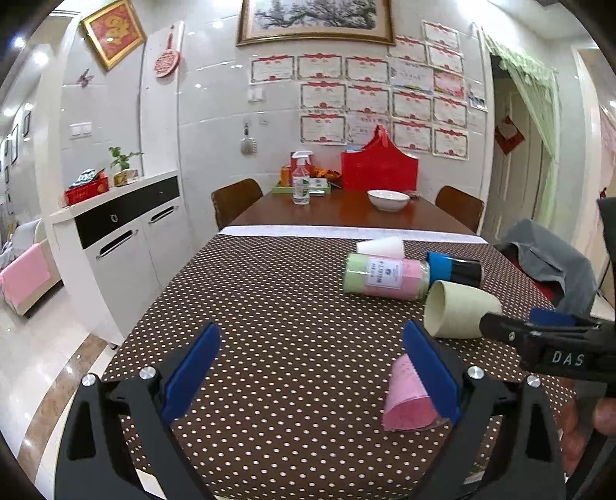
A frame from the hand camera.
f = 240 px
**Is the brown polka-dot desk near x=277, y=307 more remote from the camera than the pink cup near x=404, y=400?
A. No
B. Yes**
B

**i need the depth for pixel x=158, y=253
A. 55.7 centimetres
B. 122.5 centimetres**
B

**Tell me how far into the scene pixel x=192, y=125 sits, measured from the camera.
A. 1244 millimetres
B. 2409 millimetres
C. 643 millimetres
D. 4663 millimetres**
A

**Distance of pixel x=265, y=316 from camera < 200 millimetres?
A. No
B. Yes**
A

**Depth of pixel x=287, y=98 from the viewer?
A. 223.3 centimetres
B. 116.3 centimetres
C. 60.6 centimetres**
B

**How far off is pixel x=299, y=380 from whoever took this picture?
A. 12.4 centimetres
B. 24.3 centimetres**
B

